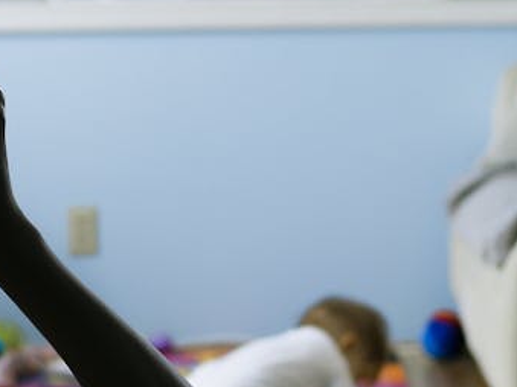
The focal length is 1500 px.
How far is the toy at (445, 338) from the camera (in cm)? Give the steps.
Endpoints: (443, 309), (443, 361)
Real size ≈ 13.5 cm
Apparent size = 361 − 309 = 52 px
Distance = focal length × real size / apparent size = 1500 × 13.5 / 52 = 389.4 cm
